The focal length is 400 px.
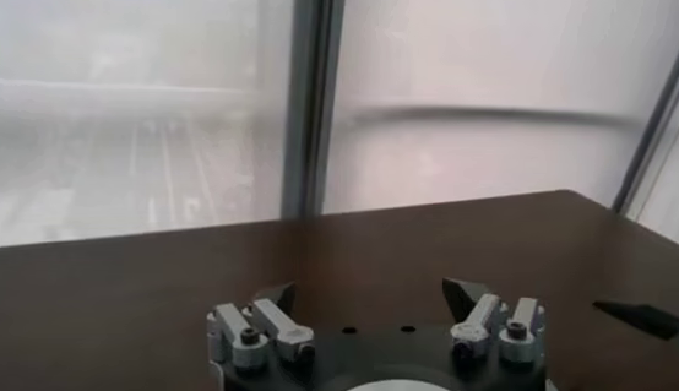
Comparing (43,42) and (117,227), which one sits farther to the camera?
(117,227)

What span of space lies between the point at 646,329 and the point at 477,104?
748 mm

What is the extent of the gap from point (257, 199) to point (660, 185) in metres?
1.51

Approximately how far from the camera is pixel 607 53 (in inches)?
43.64

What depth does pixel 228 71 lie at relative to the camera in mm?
743

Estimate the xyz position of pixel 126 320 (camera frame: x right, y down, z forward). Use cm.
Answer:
(-23.8, 14.0, 46.0)

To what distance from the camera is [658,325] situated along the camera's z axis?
1.131 ft

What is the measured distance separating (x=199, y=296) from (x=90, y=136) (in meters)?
0.39

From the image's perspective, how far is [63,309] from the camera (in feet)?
1.52

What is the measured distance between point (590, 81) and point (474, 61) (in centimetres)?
44.4

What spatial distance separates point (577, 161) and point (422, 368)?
134.3 cm

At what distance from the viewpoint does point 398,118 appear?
93.9 centimetres

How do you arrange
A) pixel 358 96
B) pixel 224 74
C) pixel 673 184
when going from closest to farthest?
1. pixel 224 74
2. pixel 358 96
3. pixel 673 184

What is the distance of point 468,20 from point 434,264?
589mm

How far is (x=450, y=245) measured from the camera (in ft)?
2.21

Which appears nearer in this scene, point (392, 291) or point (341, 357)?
point (341, 357)

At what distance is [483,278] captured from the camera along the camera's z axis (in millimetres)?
604

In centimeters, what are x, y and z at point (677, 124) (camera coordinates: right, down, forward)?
(112.8, -23.7, 128.5)

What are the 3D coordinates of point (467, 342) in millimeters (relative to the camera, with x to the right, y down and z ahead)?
(51, 58, 158)

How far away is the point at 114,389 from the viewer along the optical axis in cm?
38.5

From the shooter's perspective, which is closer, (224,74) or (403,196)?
(224,74)

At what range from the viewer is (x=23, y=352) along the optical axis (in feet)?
1.35

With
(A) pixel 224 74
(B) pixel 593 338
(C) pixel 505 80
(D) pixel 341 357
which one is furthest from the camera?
(C) pixel 505 80
